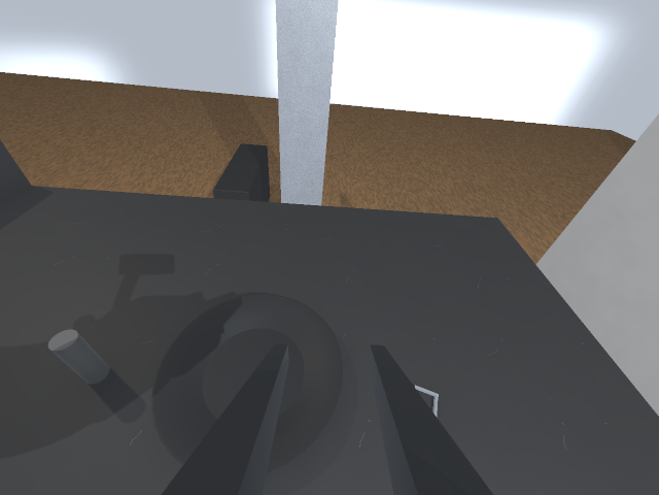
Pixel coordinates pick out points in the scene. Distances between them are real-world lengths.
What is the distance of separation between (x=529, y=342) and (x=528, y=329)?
0.02 meters

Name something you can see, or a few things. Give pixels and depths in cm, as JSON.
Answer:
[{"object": "cylinder", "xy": [78, 356], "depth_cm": 25.5}]

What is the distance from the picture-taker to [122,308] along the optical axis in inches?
13.82

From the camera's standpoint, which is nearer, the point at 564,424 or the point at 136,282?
the point at 564,424

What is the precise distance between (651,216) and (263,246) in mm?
664

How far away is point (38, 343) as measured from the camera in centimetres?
30.9

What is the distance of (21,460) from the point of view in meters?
0.23

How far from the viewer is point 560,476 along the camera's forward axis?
260mm

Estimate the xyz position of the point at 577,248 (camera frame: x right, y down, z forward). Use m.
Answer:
(0.539, 0.001, 0.605)

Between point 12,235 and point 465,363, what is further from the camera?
point 12,235

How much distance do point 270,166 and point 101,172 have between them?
1.22m

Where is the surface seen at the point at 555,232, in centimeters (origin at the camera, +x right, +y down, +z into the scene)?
(160.9, -10.6, 197.8)

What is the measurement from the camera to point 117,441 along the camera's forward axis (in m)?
0.25

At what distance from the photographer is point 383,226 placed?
21.12 inches

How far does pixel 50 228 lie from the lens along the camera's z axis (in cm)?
44.9

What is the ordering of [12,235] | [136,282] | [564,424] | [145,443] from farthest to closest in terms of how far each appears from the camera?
[12,235]
[136,282]
[564,424]
[145,443]

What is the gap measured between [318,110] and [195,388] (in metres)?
1.04

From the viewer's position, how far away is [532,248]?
5.951 feet
